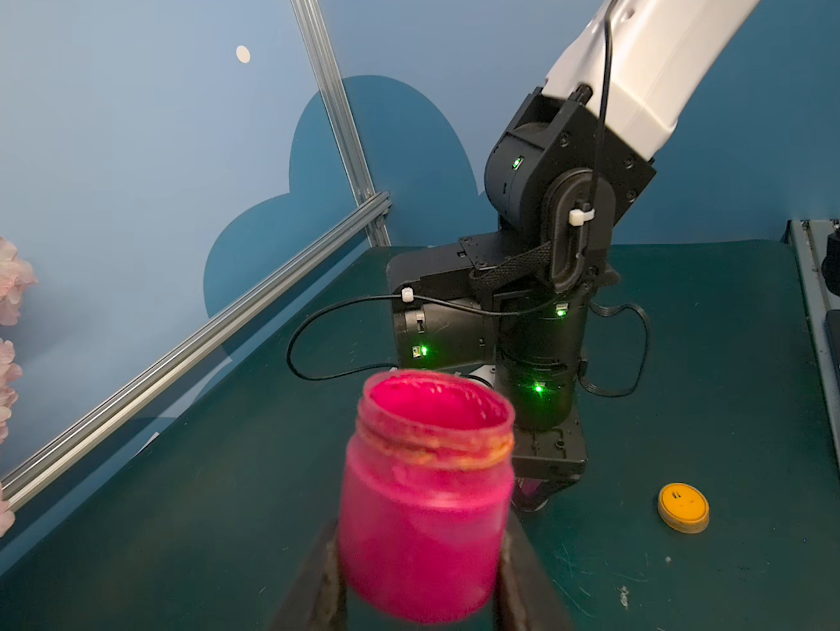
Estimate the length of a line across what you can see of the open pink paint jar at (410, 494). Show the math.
True size ~ 2.8 cm
Edges: (343, 482), (507, 512)
Apparent size = sqrt((507 - 343)**2 + (512 - 482)**2) = 167 px
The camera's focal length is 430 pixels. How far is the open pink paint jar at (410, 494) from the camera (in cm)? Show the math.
Depth = focal length * true size / apparent size = 430 * 2.8 / 167 = 7.2 cm
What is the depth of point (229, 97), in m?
0.658
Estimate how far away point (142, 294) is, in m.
0.582
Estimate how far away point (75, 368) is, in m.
0.526
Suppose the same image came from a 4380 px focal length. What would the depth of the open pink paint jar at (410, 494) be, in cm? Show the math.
Depth = focal length * true size / apparent size = 4380 * 2.8 / 167 = 73.4 cm
